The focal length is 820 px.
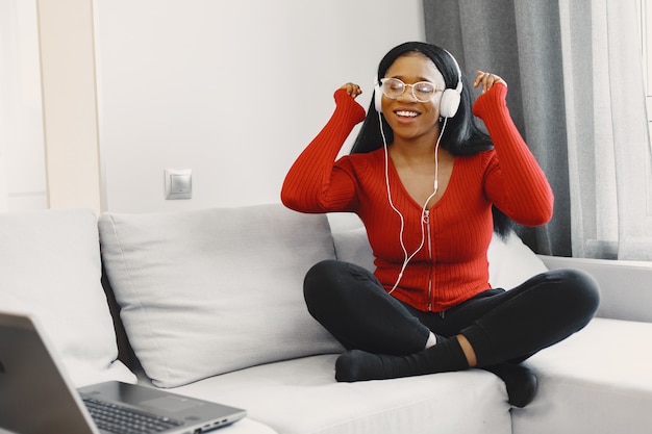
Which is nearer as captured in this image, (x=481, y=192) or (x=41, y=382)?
(x=41, y=382)

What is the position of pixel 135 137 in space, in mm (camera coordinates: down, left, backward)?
(-213, 511, -2195)

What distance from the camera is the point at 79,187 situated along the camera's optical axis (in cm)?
204

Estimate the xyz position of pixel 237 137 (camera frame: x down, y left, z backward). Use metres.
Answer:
(-0.23, 0.26, -2.41)

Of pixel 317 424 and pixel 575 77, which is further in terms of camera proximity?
pixel 575 77

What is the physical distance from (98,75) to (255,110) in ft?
1.71

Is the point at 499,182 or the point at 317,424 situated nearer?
the point at 317,424

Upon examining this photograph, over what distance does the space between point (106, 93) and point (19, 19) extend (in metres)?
0.30

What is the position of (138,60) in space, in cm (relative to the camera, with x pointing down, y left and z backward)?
(-42, 51, -220)

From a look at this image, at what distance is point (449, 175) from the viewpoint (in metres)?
1.99

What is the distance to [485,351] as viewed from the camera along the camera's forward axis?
171 cm

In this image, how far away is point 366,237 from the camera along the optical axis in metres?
2.18

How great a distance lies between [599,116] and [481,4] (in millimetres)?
581

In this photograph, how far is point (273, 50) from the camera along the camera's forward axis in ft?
8.18

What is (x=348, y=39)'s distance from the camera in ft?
8.81

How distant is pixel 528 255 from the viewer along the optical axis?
236 cm

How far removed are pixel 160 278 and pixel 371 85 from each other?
1.22 metres

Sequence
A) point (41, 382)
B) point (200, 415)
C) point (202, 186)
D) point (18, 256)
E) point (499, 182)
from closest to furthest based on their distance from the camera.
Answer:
point (41, 382), point (200, 415), point (18, 256), point (499, 182), point (202, 186)

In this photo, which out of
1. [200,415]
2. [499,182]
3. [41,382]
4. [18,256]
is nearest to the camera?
[41,382]

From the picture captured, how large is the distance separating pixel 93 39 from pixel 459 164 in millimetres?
971

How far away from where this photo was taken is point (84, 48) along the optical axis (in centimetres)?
204

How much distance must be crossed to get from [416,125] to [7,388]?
1204mm

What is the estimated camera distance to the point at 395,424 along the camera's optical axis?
1.51 meters
